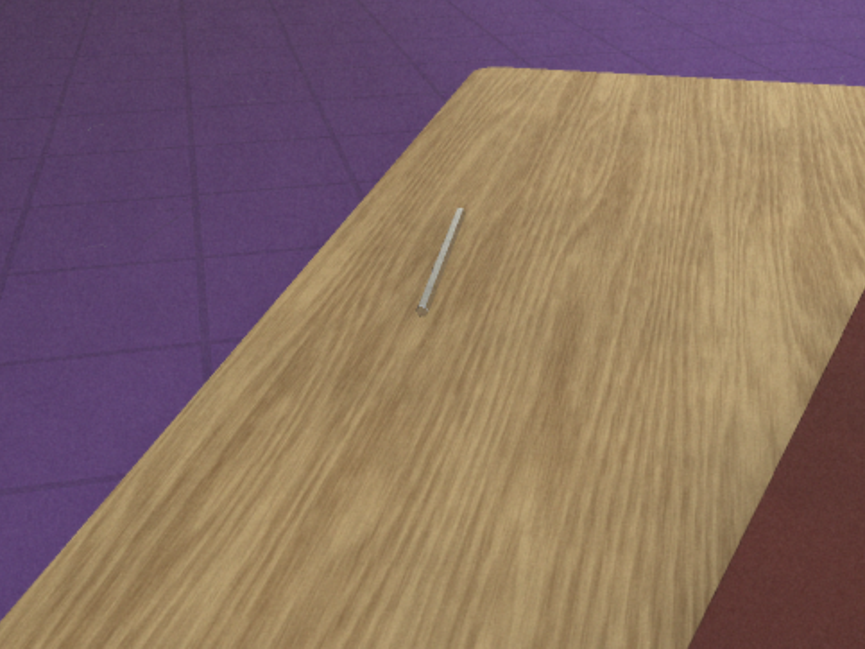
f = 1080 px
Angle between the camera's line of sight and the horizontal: 27 degrees
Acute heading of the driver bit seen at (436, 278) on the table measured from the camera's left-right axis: 81 degrees
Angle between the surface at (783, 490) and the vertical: 90 degrees
